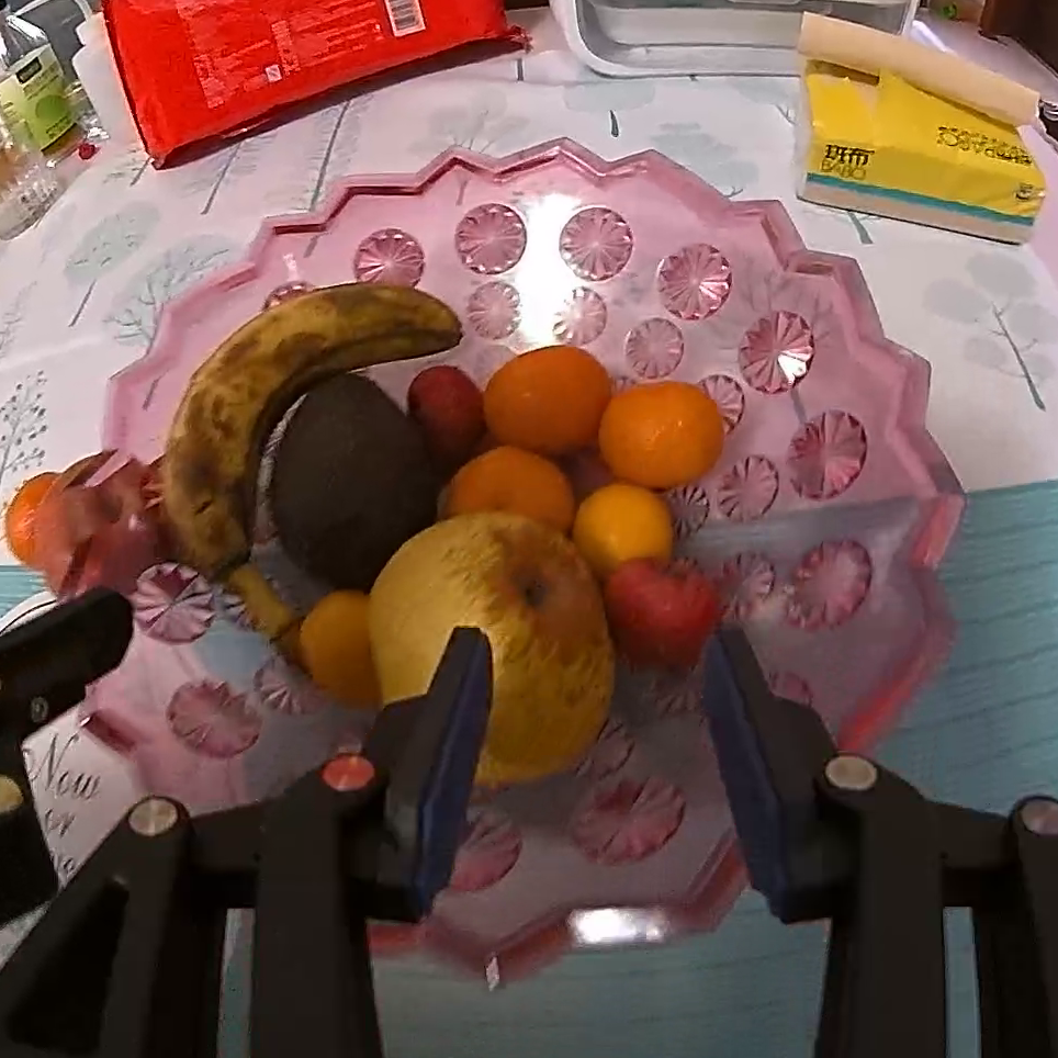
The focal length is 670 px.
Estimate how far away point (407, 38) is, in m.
0.39
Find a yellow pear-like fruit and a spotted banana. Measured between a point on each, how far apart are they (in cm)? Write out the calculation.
Yellow pear-like fruit: at (507, 616), depth ≈ 14.5 cm
Spotted banana: at (244, 396), depth ≈ 20.1 cm
Difference in the image plane ≈ 11.3 cm
Depth difference = 20.1 - 14.5 = 5.6 cm
Total distance = √(difference in the image plane² + depth difference²) = √(11.3² + 5.6²) = 12.6 cm
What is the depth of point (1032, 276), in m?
0.30
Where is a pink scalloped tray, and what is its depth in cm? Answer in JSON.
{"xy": [595, 243], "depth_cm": 25.3}
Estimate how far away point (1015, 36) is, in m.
2.11
